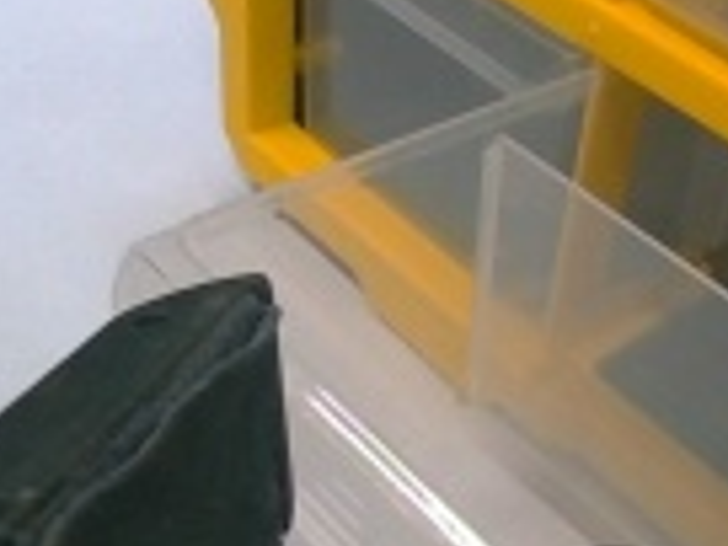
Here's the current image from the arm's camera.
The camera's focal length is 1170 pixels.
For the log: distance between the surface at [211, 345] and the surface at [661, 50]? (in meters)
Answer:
0.155 m
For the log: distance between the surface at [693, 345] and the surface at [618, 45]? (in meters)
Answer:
0.065 m
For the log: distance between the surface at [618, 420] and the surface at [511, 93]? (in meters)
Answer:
0.074 m
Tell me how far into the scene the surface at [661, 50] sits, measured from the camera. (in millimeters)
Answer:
220 mm
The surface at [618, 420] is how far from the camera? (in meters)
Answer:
0.234 m
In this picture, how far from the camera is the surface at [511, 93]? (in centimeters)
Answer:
25.2 cm
